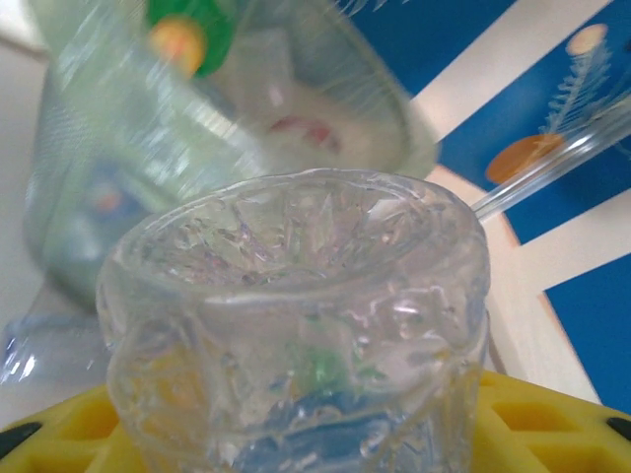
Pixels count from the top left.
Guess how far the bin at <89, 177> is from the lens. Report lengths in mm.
247 mm.

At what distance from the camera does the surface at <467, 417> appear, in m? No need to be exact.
0.06 m.

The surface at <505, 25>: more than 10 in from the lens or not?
Yes.

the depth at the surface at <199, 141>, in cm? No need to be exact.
18 cm.

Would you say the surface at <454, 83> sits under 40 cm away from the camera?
No.

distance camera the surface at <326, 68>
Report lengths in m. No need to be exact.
0.38 m.

